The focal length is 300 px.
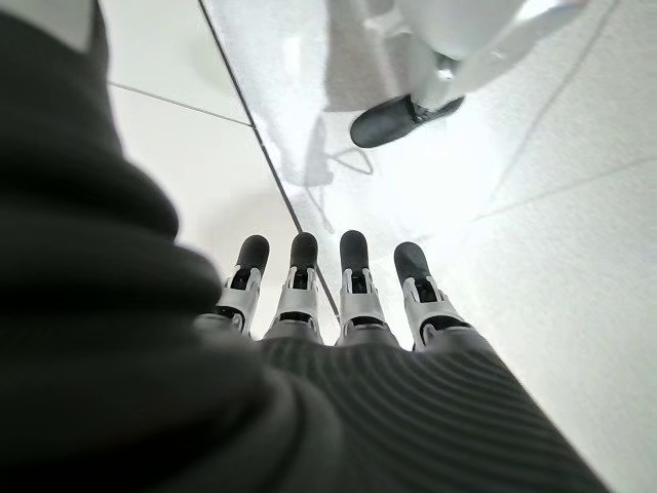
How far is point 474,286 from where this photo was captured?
54.7 centimetres

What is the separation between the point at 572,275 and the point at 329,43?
562 mm

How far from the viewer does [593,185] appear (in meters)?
0.47

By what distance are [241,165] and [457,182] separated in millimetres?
358

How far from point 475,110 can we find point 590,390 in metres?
0.53

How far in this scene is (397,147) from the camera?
0.53 meters

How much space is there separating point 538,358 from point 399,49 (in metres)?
0.59

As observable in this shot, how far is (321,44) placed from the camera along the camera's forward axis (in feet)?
1.69

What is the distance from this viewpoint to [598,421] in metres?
0.54

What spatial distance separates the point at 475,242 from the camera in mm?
531

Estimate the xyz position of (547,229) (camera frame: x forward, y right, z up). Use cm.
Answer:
(49.8, 40.3, 3.2)

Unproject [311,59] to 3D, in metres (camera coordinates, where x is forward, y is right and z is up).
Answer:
(0.524, 0.017, 0.326)

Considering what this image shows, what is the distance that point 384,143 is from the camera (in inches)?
20.29

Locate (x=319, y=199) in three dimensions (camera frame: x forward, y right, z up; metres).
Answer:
(0.579, 0.034, 0.094)

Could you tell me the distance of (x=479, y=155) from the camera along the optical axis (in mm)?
497

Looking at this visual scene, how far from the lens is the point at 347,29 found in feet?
1.64

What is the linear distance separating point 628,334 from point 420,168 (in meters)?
0.45

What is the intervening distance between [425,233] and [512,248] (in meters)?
0.14
